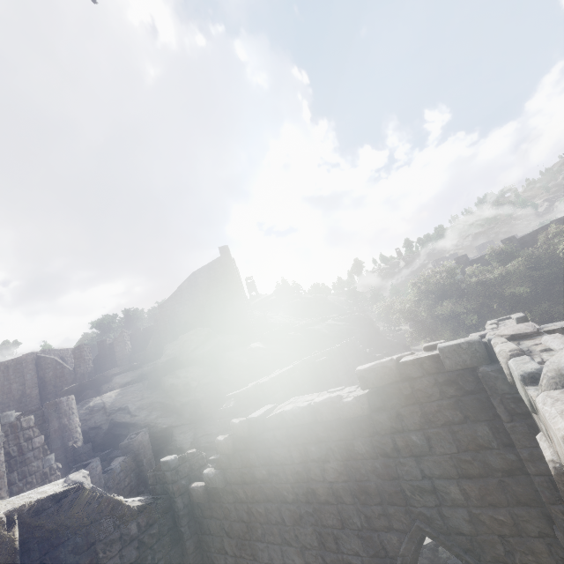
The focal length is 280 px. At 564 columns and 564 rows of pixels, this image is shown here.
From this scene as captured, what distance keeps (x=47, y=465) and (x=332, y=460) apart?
14563mm

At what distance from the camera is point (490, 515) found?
4426 mm

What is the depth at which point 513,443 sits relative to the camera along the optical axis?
4266 mm

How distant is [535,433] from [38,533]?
9.31 meters

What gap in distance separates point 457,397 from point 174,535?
846 centimetres

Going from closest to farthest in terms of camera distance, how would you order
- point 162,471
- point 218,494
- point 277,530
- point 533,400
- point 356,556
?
point 533,400, point 356,556, point 277,530, point 218,494, point 162,471

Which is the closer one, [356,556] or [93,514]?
[356,556]

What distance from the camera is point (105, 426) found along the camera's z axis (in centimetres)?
2250

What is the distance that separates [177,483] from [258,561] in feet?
9.76

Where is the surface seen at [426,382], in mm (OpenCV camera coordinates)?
(2493, 1746, 4879)

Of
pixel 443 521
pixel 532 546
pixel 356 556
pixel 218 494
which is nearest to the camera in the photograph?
pixel 532 546

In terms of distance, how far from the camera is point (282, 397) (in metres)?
13.5

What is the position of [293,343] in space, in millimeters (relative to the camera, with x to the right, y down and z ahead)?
(1180, 6560, 30203)

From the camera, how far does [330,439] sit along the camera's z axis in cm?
586

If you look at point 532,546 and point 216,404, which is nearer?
point 532,546

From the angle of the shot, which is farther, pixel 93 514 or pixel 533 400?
pixel 93 514

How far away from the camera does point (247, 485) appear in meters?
7.04

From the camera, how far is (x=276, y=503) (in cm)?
660

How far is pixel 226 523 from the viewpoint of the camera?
741cm

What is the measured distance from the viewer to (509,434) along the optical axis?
398 cm

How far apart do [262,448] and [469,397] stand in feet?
15.4

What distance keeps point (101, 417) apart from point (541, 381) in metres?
28.8

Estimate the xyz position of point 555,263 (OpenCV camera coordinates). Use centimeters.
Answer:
(2162, -150, 2228)
